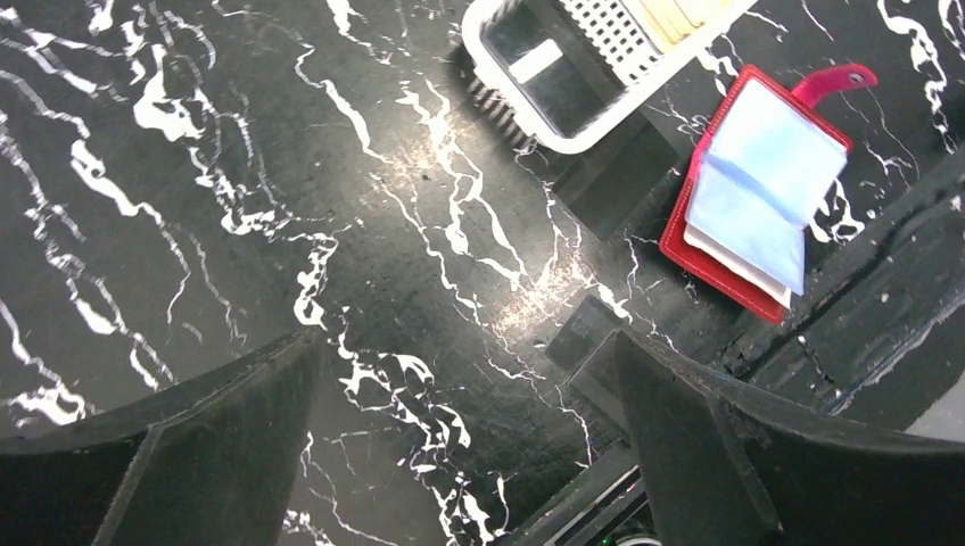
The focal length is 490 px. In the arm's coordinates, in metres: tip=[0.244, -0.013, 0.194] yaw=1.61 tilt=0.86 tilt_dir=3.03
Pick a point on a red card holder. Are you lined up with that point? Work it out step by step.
Red card holder: pixel (849, 76)
Where the gripper would land, going straight down: (424, 295)
Error right in the image ≈ 0.280 m
Error up in the image ≈ 0.146 m
Image right, in the arm's axes = (cos(yaw), sin(yaw)) = (cos(1.61), sin(1.61)) = (-0.039, 0.999)
Image up, in the arm's axes = (-sin(yaw), cos(yaw)) = (-0.999, -0.039)
Move = error right × image right + error up × image up = 0.280 × (-0.039, 0.999) + 0.146 × (-0.999, -0.039) = (-0.157, 0.274) m
Target = tip + move = (0.244, -0.013) + (-0.157, 0.274) = (0.087, 0.261) m
Distance to move = √((-0.157)² + 0.274²) = 0.316 m
Lined up (within 0.02 m)? 0.316 ≥ 0.02, so no
